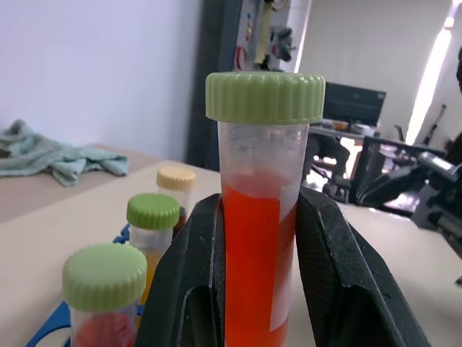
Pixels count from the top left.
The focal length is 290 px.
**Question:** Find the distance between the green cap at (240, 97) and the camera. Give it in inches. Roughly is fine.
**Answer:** 3 in from the camera.

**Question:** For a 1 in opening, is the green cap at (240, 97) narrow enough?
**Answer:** yep

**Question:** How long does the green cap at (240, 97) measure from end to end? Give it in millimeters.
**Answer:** 32 mm end to end.

